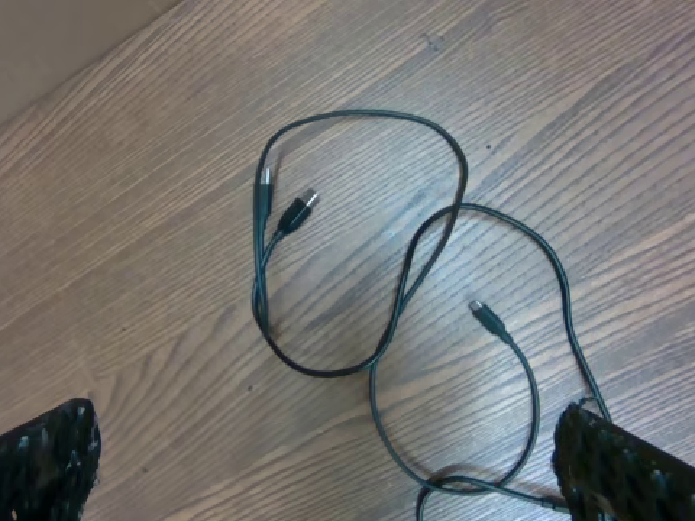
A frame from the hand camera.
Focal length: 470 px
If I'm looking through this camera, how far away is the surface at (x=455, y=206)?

About 36.4 cm

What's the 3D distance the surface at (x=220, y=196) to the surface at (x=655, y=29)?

About 36.0 cm

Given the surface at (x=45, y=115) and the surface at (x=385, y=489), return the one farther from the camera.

The surface at (x=45, y=115)

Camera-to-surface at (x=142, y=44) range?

About 40.9 cm

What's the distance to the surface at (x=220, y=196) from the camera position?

About 39.1 cm

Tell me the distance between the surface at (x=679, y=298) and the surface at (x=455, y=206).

About 17.3 cm

